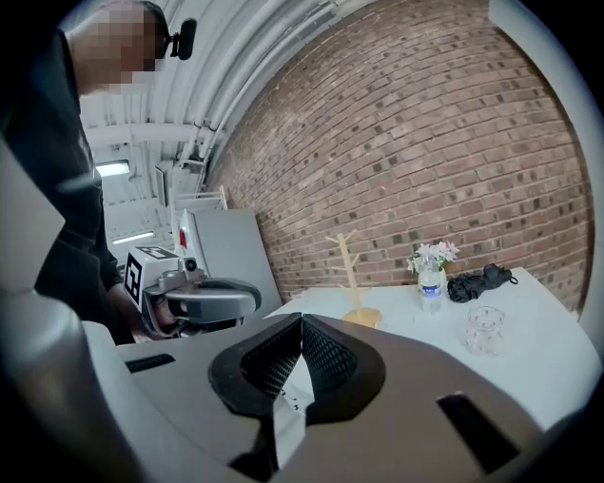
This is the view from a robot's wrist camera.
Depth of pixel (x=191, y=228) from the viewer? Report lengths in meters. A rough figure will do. About 0.82 m
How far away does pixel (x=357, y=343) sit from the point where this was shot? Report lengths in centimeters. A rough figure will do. About 6 cm
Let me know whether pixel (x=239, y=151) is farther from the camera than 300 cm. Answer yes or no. No
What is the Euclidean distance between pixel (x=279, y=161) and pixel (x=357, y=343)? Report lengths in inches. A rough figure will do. About 46 in
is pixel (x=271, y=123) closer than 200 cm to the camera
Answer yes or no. Yes
